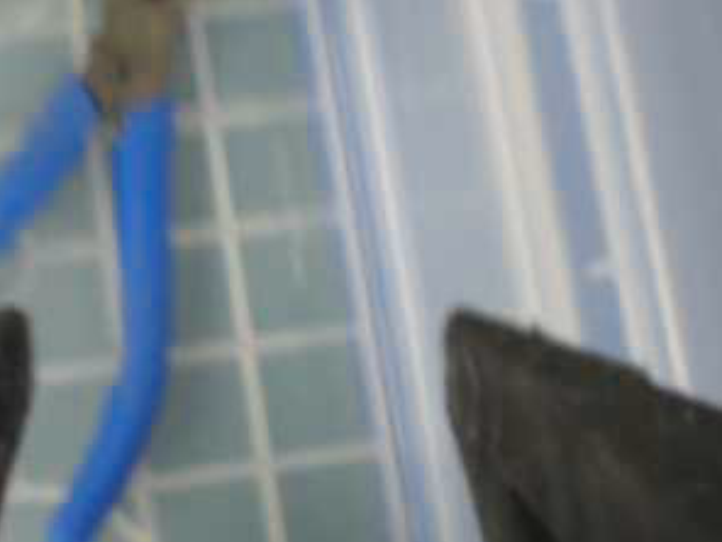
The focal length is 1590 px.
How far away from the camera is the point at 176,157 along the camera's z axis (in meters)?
0.338

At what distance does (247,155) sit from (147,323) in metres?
0.044

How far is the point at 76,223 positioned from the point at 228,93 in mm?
43

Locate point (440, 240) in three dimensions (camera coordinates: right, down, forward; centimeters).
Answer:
(1.7, -0.7, 34.2)

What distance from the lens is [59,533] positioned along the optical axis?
31.3cm

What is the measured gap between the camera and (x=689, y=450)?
0.108 metres

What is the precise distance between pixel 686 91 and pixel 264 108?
0.305 feet

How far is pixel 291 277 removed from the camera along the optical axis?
0.335m

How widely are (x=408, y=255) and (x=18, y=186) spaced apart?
0.084 meters

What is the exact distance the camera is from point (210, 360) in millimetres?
329

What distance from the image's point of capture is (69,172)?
0.335 m

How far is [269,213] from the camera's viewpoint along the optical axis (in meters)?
0.337

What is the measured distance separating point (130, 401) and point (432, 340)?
0.216ft

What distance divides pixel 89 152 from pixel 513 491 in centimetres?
22.0

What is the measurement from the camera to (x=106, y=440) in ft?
1.040

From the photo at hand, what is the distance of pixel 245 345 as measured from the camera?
0.331m

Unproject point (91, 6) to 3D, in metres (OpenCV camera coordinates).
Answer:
(-0.059, -0.058, 0.343)

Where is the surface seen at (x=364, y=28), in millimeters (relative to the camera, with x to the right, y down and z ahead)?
(1, -53, 349)
